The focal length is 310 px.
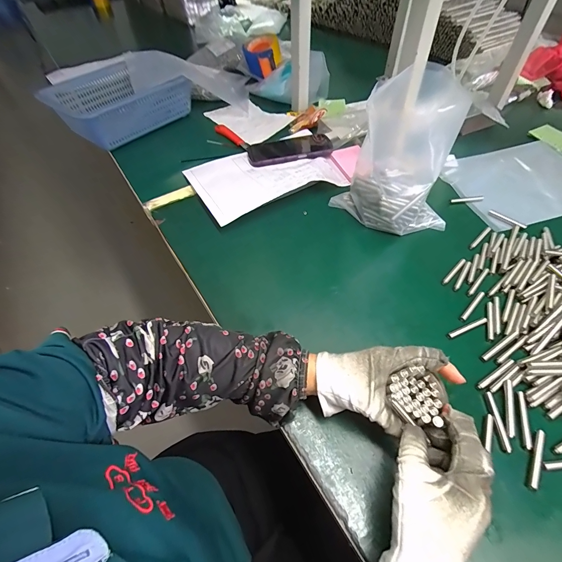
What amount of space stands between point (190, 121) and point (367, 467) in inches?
33.29

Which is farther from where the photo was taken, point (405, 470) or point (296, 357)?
point (296, 357)

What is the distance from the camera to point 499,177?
1.961 ft

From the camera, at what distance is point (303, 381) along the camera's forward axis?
0.309 meters

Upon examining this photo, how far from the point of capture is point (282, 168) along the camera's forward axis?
0.621 m

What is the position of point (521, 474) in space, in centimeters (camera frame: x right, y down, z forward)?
(23.0, 18.5, 29.5)

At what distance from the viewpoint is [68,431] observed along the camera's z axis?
0.710 ft

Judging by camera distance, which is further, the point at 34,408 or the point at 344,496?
the point at 344,496

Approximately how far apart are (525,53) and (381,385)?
780mm

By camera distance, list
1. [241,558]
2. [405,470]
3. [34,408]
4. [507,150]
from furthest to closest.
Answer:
[507,150] > [241,558] > [405,470] > [34,408]

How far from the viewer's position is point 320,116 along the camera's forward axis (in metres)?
0.709

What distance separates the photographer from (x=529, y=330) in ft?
1.249

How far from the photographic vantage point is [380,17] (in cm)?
109.5

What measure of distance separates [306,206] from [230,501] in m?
0.477

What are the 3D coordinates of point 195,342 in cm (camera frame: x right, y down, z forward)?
(-8.5, 6.2, 31.3)

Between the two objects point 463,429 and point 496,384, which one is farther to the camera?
point 496,384

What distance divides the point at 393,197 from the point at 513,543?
0.410 metres

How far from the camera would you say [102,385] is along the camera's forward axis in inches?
10.14

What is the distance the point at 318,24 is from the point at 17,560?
1715 mm

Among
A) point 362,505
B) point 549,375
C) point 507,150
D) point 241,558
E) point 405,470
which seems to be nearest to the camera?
point 405,470

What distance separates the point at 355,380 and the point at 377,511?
118mm

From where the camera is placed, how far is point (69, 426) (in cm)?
21.8

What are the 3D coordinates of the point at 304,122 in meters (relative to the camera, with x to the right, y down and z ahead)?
(0.052, -0.353, 0.698)
